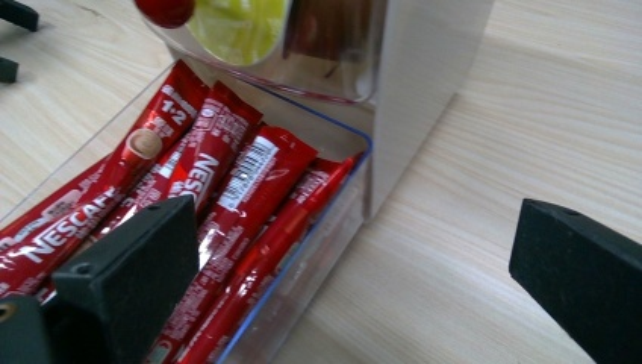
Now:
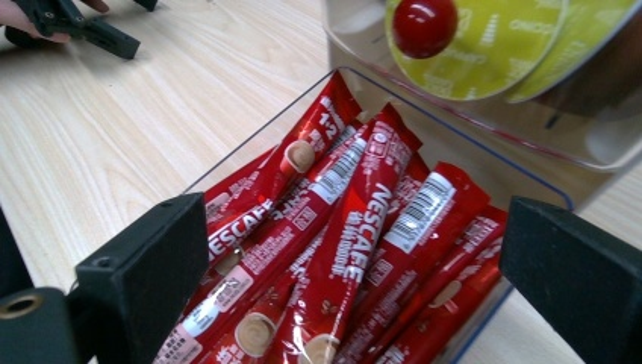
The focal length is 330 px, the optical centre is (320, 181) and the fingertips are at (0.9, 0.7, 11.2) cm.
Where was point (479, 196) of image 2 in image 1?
[306, 151]
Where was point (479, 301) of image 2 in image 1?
[291, 240]
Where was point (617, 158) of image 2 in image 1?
[368, 90]
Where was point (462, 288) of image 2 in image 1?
[277, 232]
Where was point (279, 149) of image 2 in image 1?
[123, 140]
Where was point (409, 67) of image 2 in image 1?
[207, 43]
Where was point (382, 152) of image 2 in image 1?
[208, 125]
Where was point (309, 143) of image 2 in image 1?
[152, 130]
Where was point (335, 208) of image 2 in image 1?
[167, 183]
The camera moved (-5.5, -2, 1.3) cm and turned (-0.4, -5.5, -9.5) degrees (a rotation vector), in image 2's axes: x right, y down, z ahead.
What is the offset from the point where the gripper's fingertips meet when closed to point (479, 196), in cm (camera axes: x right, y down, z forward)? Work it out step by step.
Same point in image 1: (306, 151)
Lens distortion: small
Corrected for the turn = (306, 151) rotated by (0.4, 5.5, 9.5) degrees = (343, 149)
Shift in x = 343 - 479 = -136 px
Pixels from centre = 343 - 320 = 23 px
Depth = (focal length * move right - pixels from centre * move ahead) / shift = (330 * (-5.5) - 23 * 1.3) / (-136) = (-1815 - 29.9) / (-136) = -1844.9 / (-136) = 13.6 cm
Right of the camera = (x - centre x) * depth / focal length = (479 - 320) * 13.6 / 330 = 6.6 cm
Down from the camera = (y - centre y) * depth / focal length = (196 - 181) * 13.6 / 330 = 0.6 cm
Offset = (right, down, depth) - fingertips = (6.6, 0.6, 13.6) - (0.9, 0.7, 11.2) = (5.7, -0.1, 2.4) cm
If I closed now, would that point be between the fingertips? no
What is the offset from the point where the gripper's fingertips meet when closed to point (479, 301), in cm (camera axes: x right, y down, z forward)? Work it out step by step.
Same point in image 1: (291, 240)
Lens distortion: small
Corrected for the turn = (291, 240) rotated by (0.4, 5.5, 9.5) degrees = (314, 234)
Shift in x = 314 - 479 = -165 px
Pixels from centre = 314 - 320 = -6 px
Depth = (focal length * move right - pixels from centre * move ahead) / shift = (330 * (-5.5) - (-6) * 1.3) / (-165) = (-1815 - (-7.8)) / (-165) = -1807.2 / (-165) = 11.0 cm
Right of the camera = (x - centre x) * depth / focal length = (479 - 320) * 11.0 / 330 = 5.3 cm
Down from the camera = (y - centre y) * depth / focal length = (301 - 181) * 11.0 / 330 = 4.0 cm
Offset = (right, down, depth) - fingertips = (5.3, 4.0, 11.0) - (0.9, 0.7, 11.2) = (4.4, 3.3, -0.2) cm
If I closed now, would that point be between the fingertips? no
